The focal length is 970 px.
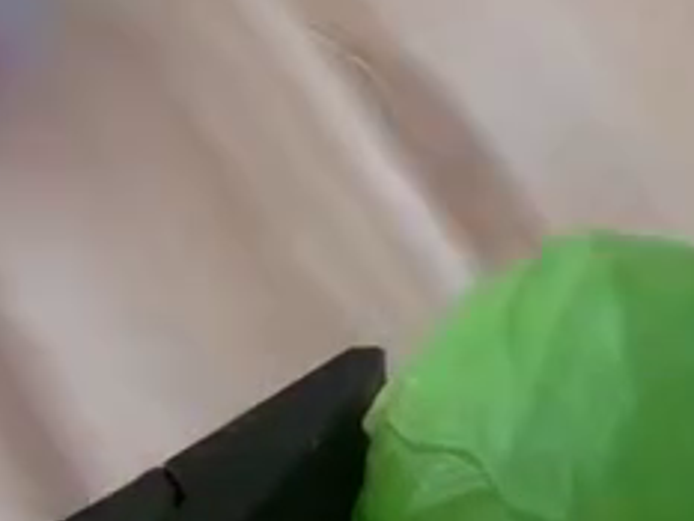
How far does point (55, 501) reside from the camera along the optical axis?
0.211 metres

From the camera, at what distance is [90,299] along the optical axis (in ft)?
0.704

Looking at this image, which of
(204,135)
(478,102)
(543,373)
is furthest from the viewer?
(204,135)

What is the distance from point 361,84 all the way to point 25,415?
97 millimetres

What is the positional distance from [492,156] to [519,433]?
4.62 inches

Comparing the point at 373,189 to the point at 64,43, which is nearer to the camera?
the point at 373,189

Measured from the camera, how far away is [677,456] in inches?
2.84

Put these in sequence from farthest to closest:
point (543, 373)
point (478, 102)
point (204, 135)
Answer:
1. point (204, 135)
2. point (478, 102)
3. point (543, 373)

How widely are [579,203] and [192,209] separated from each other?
80mm

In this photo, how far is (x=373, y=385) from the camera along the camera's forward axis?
98 millimetres

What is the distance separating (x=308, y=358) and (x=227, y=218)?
34 mm

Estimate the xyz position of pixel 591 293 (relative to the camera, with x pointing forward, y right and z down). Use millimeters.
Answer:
(81, 21, 3)

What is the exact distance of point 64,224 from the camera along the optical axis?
0.718 feet

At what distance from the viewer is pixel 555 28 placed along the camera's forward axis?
0.612ft

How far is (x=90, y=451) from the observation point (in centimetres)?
21.0

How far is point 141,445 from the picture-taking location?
0.676 ft

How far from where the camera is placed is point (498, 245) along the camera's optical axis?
18.5cm

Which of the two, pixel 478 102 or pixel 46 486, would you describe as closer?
pixel 478 102

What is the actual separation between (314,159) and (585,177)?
55mm

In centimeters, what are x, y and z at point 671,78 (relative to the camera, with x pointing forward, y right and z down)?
(17.7, 6.2, -3.5)

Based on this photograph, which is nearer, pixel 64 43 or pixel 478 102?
pixel 478 102

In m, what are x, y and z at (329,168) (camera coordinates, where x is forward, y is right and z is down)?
(0.199, -0.003, -0.019)
